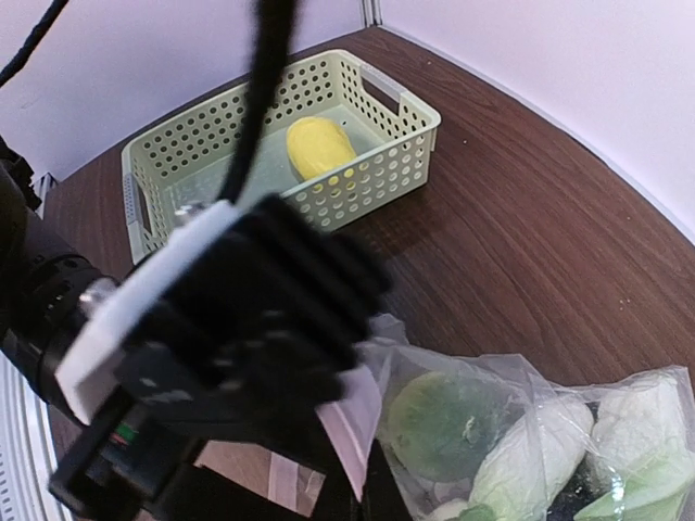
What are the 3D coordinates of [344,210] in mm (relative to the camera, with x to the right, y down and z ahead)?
(-8, -45, 344)

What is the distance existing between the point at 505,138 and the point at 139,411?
0.448 metres

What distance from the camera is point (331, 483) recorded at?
0.069m

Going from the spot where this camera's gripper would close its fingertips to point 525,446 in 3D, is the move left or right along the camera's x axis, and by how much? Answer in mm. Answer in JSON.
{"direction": "right", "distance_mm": 102}

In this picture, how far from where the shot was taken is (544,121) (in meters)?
0.421

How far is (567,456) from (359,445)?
18.1 cm

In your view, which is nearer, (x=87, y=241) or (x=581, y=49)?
(x=581, y=49)

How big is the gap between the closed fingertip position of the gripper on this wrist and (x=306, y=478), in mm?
183

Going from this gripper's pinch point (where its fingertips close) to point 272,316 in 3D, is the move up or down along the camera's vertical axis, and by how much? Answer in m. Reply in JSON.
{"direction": "up", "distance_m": 0.047}

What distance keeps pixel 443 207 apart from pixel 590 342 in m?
0.191

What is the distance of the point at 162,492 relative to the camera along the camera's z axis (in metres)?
0.077

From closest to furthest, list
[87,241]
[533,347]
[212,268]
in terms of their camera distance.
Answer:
[212,268]
[533,347]
[87,241]

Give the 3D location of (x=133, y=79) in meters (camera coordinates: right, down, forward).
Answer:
(-0.382, -0.310, 0.509)

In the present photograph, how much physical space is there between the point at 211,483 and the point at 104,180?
0.545 metres

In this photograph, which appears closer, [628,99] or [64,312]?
[64,312]

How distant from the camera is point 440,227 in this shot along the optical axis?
348 millimetres

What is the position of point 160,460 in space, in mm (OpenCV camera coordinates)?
(-53, 56, 82)

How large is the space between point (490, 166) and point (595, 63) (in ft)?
0.663

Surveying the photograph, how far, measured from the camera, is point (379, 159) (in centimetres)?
31.3

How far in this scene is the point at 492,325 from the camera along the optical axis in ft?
0.943

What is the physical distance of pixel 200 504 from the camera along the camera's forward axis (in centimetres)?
8.1

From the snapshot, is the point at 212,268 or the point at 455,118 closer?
the point at 212,268

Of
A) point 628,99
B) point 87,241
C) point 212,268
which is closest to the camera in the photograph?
point 212,268

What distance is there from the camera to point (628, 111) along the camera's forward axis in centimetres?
33.3

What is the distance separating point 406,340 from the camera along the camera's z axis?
288 mm

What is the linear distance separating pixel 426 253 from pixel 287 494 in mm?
236

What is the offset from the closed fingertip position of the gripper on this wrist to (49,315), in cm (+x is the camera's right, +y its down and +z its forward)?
(-10.4, -3.5, 0.2)
